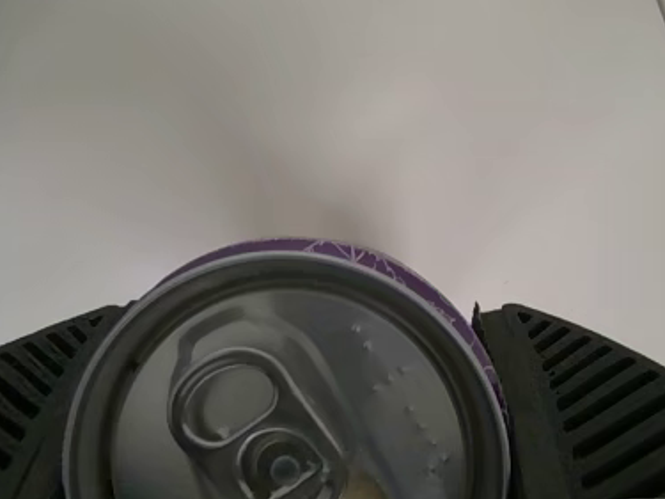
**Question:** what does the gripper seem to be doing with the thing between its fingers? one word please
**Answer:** grasping

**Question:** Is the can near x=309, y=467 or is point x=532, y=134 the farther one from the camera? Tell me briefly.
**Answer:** Point x=532, y=134, I'd say.

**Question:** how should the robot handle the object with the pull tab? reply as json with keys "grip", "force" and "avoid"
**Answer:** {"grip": "around the sides", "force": "gentle", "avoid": "denting it or catching the pull tab"}

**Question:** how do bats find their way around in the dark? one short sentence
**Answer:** many bats make high-pitched sounds and listen for the echoes.

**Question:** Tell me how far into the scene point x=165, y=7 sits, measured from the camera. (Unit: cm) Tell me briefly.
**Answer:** Approximately 26.2 cm.

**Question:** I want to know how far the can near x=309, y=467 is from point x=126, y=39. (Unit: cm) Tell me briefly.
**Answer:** 21.9 cm or so.

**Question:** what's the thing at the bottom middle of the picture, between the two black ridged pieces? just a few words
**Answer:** a drink can with a pull tab

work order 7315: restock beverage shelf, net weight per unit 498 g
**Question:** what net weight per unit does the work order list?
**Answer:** 498 g

